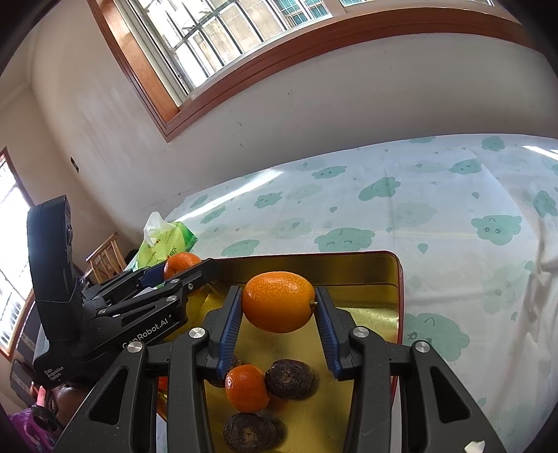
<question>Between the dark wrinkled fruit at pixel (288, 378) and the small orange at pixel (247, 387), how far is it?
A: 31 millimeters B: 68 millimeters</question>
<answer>A</answer>
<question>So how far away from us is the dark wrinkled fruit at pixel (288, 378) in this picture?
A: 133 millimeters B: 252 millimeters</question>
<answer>A</answer>
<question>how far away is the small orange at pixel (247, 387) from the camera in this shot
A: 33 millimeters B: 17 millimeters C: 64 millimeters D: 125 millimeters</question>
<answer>D</answer>
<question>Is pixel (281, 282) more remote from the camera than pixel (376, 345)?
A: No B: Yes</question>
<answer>B</answer>
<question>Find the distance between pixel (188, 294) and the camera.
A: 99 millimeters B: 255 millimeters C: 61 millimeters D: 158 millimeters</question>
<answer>D</answer>
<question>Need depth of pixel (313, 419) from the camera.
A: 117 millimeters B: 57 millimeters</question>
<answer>A</answer>
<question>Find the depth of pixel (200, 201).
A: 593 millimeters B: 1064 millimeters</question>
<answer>A</answer>
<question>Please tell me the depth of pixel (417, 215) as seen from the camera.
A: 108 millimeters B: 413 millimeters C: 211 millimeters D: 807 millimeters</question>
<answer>C</answer>
